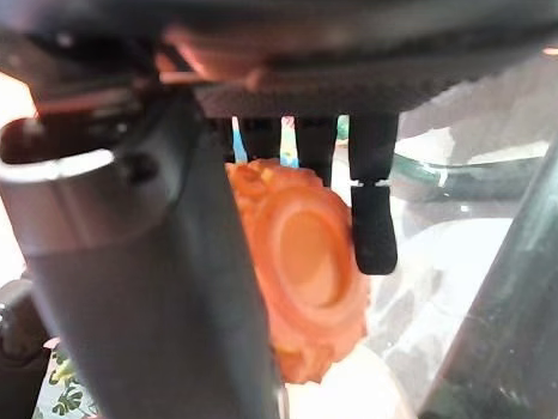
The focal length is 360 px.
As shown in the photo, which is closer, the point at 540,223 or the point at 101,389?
the point at 101,389

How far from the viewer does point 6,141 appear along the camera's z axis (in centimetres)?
4.9

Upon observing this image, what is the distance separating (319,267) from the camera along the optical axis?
4.48 inches

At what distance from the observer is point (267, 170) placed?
4.70 inches

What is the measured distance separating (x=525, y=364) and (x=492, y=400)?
1.08 inches

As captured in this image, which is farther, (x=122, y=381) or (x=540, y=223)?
(x=540, y=223)

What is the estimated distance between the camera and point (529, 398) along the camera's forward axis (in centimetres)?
19.0

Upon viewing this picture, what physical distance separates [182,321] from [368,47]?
50 millimetres

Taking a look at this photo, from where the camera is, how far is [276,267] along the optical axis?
105 mm

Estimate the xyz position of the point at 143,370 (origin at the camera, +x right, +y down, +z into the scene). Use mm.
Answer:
(-23, 27, 61)

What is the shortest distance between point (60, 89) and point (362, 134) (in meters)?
0.09

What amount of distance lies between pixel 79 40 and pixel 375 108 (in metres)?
0.05

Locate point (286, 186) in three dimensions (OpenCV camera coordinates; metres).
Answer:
(0.002, -0.008, 0.114)

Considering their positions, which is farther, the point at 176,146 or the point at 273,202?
the point at 273,202

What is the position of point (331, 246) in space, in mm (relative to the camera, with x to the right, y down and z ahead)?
(17, 12, 118)

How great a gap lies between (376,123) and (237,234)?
0.07 metres

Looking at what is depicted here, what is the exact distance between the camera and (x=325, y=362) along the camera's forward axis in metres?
0.11

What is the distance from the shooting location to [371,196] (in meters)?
0.13

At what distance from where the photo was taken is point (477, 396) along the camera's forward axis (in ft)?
0.69

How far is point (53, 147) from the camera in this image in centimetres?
5.0

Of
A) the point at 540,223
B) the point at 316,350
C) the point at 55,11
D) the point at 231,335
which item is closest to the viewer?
the point at 55,11

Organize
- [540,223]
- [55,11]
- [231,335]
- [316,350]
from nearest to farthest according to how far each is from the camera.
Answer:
[55,11]
[231,335]
[316,350]
[540,223]
